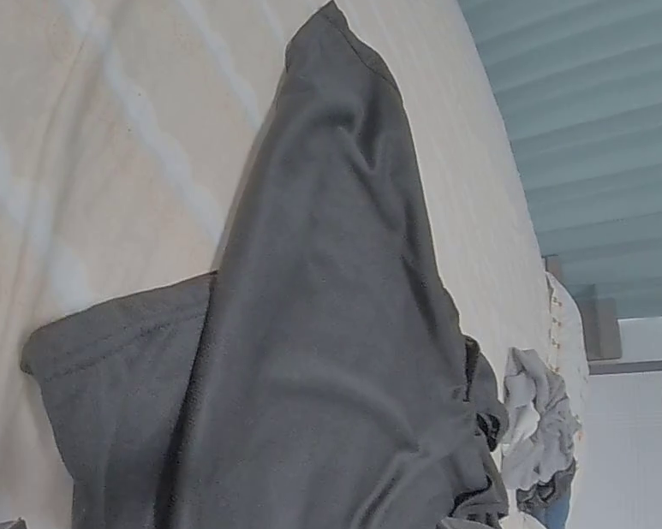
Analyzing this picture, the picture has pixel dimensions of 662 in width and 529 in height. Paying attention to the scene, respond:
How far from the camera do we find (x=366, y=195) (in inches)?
13.30

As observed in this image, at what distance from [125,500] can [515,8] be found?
171.0 centimetres

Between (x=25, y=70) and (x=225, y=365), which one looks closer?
(x=25, y=70)

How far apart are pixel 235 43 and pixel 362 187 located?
138 mm

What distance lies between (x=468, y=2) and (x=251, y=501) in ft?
5.46

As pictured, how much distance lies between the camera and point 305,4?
1.080ft

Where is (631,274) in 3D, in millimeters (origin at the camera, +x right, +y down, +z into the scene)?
(1305, 16, 1802)

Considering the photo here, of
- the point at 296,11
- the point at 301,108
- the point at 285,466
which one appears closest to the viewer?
the point at 285,466

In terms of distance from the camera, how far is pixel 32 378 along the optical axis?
0.12 metres

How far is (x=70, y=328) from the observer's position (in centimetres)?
12.9

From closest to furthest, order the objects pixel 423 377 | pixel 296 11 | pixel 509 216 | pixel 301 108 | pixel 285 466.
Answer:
pixel 285 466, pixel 301 108, pixel 296 11, pixel 423 377, pixel 509 216

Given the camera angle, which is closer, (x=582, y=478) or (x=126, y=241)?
(x=126, y=241)

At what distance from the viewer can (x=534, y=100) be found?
5.025 feet

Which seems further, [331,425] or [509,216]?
[509,216]

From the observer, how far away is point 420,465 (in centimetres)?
34.6

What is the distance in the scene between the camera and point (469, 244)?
62.1 cm

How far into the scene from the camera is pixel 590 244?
178.9 centimetres

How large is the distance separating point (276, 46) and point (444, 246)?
1.001ft

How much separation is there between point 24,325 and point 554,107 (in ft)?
5.79

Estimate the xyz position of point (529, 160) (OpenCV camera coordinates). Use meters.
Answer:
(0.758, -0.396, 1.663)

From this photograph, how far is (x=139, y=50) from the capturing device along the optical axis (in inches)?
7.16

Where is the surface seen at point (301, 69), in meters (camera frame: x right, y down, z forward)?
(-0.016, -0.126, 0.279)

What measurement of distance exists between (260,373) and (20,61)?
17.0cm
